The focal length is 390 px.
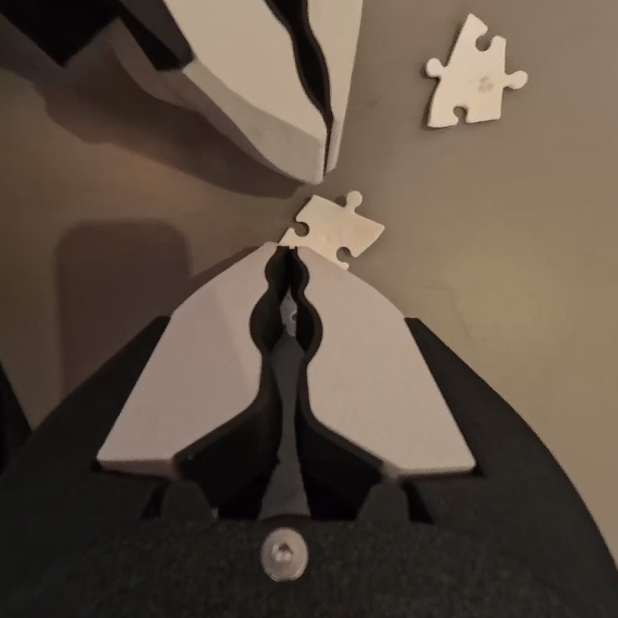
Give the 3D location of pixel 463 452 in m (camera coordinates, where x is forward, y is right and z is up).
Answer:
(0.069, 0.026, -0.024)

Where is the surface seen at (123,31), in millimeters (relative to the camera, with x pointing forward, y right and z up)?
(94, -48, 73)

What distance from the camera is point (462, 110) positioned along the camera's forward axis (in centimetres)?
14.1

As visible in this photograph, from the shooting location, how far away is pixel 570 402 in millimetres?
149

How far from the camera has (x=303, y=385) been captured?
0.08 m

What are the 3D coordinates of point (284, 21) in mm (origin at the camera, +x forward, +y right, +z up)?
(82, -6, 65)

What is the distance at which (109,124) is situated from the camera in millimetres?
142

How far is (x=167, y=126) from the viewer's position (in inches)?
5.60

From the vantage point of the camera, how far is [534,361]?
14.8 centimetres

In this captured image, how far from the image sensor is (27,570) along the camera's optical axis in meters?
0.05

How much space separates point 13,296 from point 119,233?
0.164 feet

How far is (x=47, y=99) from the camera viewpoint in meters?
0.14

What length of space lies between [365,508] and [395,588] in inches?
0.45

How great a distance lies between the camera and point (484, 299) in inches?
5.77
